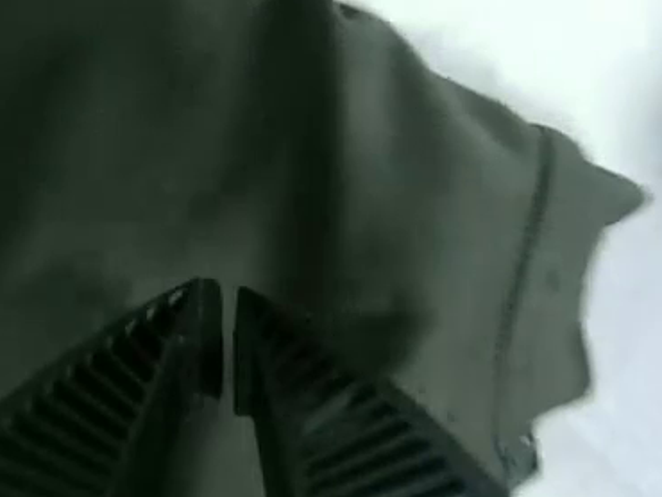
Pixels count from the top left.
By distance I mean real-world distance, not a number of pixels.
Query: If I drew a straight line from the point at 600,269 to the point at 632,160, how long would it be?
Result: Approx. 2.3 cm
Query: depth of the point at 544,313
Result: Approx. 16.0 cm
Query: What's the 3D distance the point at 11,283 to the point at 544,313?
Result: Approx. 10.0 cm
